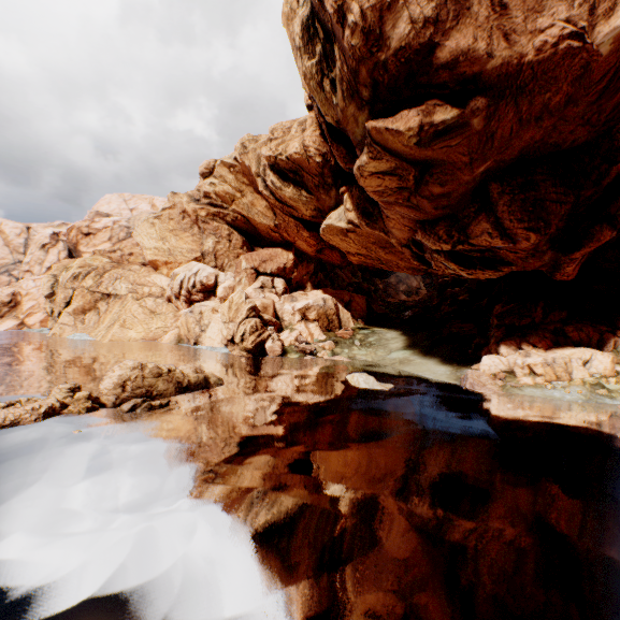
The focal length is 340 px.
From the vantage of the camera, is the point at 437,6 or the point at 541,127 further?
the point at 541,127

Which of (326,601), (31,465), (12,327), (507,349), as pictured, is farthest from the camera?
(12,327)

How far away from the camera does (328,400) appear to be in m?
24.9

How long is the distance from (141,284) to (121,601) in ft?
214

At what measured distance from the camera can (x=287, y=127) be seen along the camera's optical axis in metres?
46.1

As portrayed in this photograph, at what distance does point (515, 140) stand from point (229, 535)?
2767 cm

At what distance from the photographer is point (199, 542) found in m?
9.87

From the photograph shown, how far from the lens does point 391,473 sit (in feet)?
46.6

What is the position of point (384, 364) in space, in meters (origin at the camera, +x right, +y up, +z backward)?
(8.80, -6.54, -40.67)

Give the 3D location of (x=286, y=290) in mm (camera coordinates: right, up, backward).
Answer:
(-3908, 3145, -56879)

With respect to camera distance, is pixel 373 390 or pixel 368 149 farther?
pixel 373 390

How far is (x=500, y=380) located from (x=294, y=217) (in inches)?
1354

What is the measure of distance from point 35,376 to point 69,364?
5598mm

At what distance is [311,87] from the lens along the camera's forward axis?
87.3 feet

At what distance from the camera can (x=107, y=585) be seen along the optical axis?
8.24 metres

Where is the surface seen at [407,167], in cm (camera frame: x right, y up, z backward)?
(726, 1059, -2574)

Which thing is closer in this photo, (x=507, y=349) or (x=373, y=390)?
(x=373, y=390)

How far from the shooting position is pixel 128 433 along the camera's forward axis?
58.0 ft

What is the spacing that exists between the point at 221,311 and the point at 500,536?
41240 millimetres

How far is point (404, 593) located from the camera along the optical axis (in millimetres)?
8228

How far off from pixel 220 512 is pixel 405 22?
25.9 meters

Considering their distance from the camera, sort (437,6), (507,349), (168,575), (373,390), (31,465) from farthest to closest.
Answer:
(507,349) > (373,390) > (437,6) > (31,465) > (168,575)

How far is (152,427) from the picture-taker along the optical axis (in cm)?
1869
